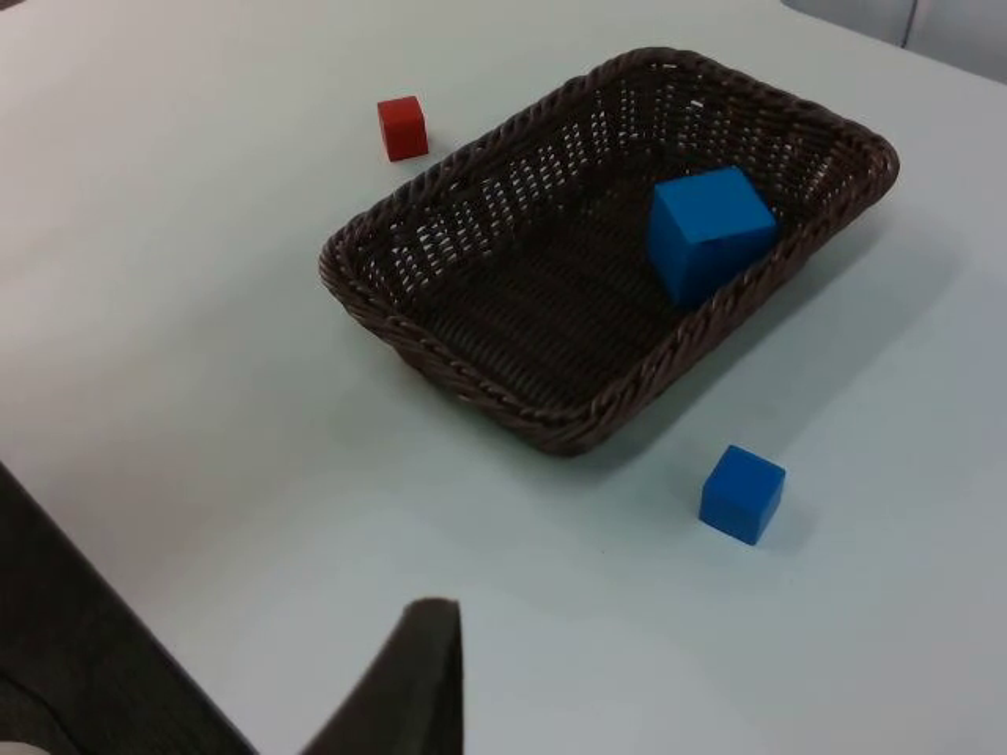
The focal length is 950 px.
Input: In a 1x2 grid whose cells are indexed by increasing x, which cell contains the blue cube at (x=711, y=228), column 0 or column 1?
A: column 1 B: column 0
Output: A
Input: Going sideways from the right border of the picture to the red block at (x=403, y=129), would the path cross the blue cube at (x=711, y=228)'s horizontal position?
A: no B: yes
Output: B
Input: Horizontally in the camera view, the space between the red block at (x=403, y=129) and the small blue block at (x=743, y=488) lies on which side of the small blue block at (x=743, y=488), right or left?
A: right B: left
Output: B
Input: If a robot cleared objects in order of distance from the camera, farthest first, would the small blue block at (x=743, y=488) be cleared before the red block at (x=403, y=129)?
A: no B: yes
Output: A
Input: Suppose the robot wants the small blue block at (x=743, y=488) to leave its view as fast as possible. Should it rotate the camera left or right?
A: left B: right
Output: A
Input: Would the red block at (x=403, y=129) need a longer hook than the small blue block at (x=743, y=488) to pull it in to the camera?
A: yes B: no
Output: A
